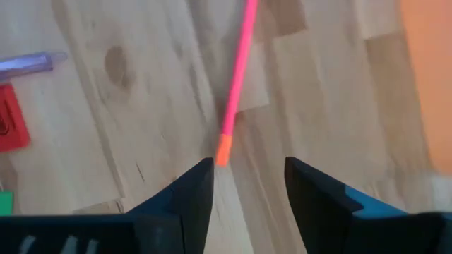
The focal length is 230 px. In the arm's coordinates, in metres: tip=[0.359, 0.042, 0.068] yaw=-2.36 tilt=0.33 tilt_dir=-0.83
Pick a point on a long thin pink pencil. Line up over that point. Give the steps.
Long thin pink pencil: at (223, 152)
Spot straight below the gripper: (242, 147)
Offset right in the picture ≈ -0.015 m
Offset up in the picture ≈ -0.004 m
Picture right, in the arm's axes = (cos(yaw), sin(yaw)) = (cos(-2.36), sin(-2.36)) = (-0.710, -0.704)
Picture up, in the arm's axes = (-sin(yaw), cos(yaw)) = (0.704, -0.710)
Move = offset right × picture right + offset up × picture up = -0.015 × (-0.710, -0.704) + (-0.004) × (0.704, -0.710) = (0.008, 0.013) m
Goal = tip + move = (0.359, 0.042) + (0.008, 0.013) = (0.367, 0.055) m
Distance to move = √(0.008² + 0.013²) = 0.015 m
Lined up already (within 0.02 m)? 0.015 < 0.02, so yes
